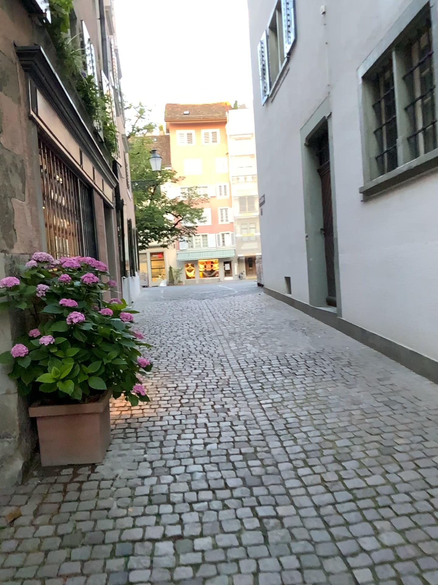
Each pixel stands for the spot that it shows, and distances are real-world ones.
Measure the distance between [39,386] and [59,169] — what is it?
2113mm

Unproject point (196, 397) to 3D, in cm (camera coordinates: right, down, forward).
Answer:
(-19, 98, 426)

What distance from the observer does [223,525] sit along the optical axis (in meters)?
2.32

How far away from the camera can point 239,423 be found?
143 inches

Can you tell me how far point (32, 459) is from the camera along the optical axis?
295 cm

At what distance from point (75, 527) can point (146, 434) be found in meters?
1.14

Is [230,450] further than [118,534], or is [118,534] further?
[230,450]

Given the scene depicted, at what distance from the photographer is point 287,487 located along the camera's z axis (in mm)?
2650

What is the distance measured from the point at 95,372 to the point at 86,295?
0.53 m

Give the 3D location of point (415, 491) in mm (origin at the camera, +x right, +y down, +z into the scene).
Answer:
(1011, 1051, 2486)

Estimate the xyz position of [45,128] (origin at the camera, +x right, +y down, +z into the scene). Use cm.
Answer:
(-134, -123, 378)

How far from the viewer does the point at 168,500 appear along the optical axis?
2561 mm

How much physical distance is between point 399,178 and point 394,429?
95.4 inches

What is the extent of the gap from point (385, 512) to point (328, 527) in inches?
12.0

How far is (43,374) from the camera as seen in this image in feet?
8.83

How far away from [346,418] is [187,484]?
139 centimetres

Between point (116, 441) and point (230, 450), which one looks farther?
point (116, 441)

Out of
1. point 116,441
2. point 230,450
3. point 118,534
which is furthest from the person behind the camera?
point 116,441

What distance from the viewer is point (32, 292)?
2746 millimetres

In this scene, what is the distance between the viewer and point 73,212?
4.65m

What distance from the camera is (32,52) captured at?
3314 mm

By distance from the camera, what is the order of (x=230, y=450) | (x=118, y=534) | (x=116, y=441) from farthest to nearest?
(x=116, y=441)
(x=230, y=450)
(x=118, y=534)

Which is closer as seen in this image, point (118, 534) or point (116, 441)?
point (118, 534)
